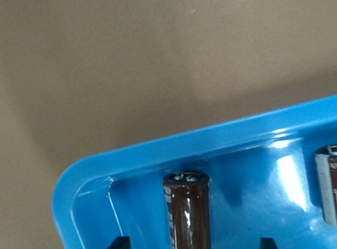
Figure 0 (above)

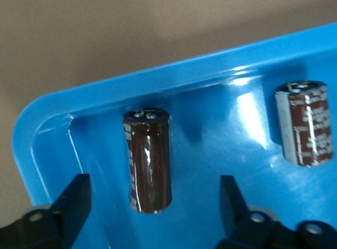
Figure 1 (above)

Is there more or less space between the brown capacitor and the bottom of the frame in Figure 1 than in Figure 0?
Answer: More.
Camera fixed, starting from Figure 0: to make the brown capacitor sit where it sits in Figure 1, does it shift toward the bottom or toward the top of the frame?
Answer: Toward the top.
